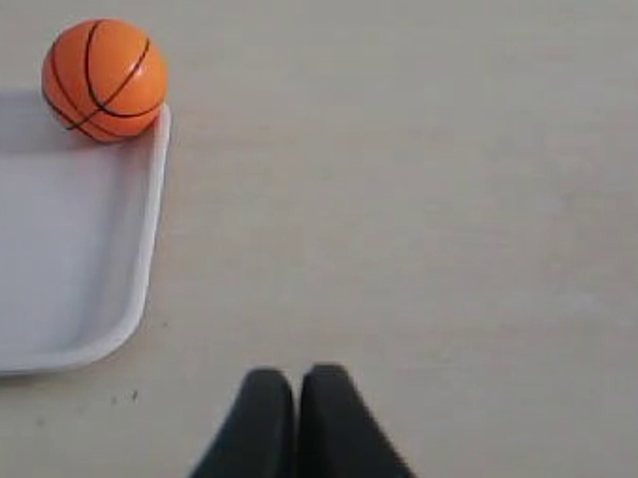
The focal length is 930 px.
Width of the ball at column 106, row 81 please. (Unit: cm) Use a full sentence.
Measured across, the ball at column 106, row 81 comes to 5.7 centimeters.

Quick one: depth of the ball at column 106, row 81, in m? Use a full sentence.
The estimated depth of the ball at column 106, row 81 from the camera is 0.425 meters.

